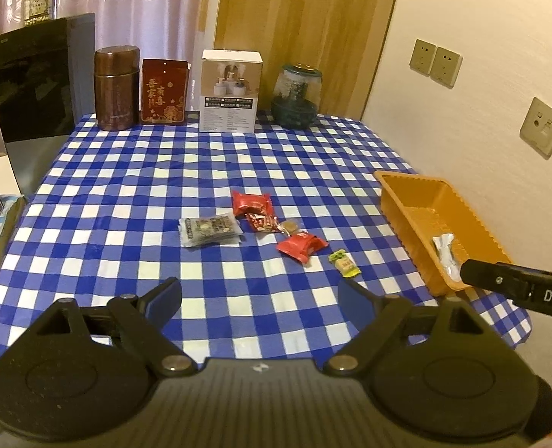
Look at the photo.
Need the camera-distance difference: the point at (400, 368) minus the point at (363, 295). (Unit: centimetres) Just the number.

-5.3

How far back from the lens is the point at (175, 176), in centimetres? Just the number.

49.0

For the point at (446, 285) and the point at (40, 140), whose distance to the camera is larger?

point at (40, 140)

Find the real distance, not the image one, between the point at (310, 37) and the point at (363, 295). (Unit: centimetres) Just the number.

77.7

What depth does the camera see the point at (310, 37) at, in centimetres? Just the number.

66.2

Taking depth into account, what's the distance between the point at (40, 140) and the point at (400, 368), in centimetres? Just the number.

104.5

